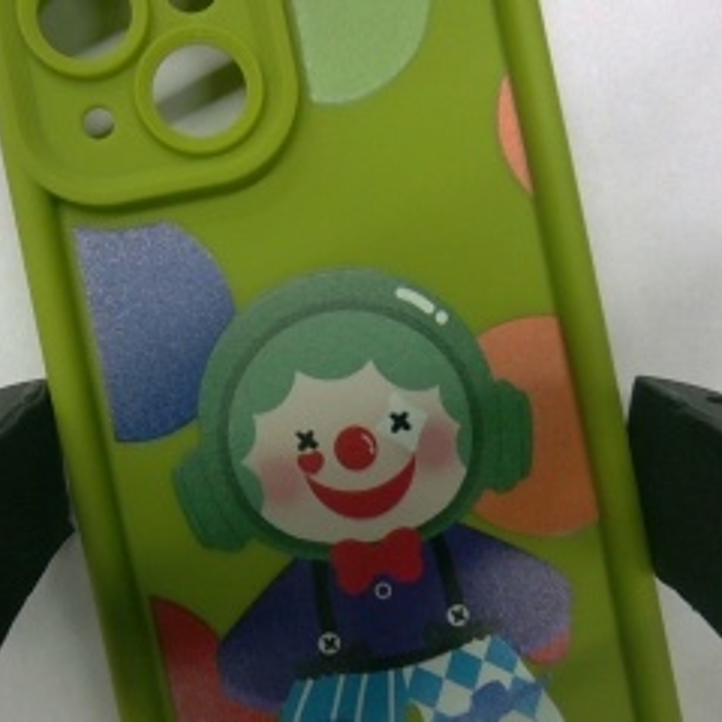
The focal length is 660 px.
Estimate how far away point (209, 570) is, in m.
0.092
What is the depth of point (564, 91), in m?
0.104
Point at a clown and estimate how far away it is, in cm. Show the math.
Location: (365, 428)
Opposite edges: (211, 545), (522, 478)
Span in pixels = √((522 - 211)² + (545 - 478)²) = 318 px
Physical span ≈ 4.5 cm
Depth = focal length · physical span / span in pixels = 660 · 4.5 / 318 = 9.3 cm
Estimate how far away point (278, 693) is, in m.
0.091
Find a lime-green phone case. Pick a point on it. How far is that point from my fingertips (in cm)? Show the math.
Where the fingertips would meet: pixel (344, 404), depth ≈ 11.4 cm
Lime-green phone case: pixel (290, 166), depth ≈ 9.2 cm
Forward = object depth - fingertip depth = 9.2 - 11.4 = -2.2 cm
Right of the fingertips ≈ -0.9 cm
Down from the fingertips ≈ -3.5 cm
Total distance = √(forward² + right² + down²) = √((-2.2)² + (-0.9)² + (-3.5)²) = 4.2 cm
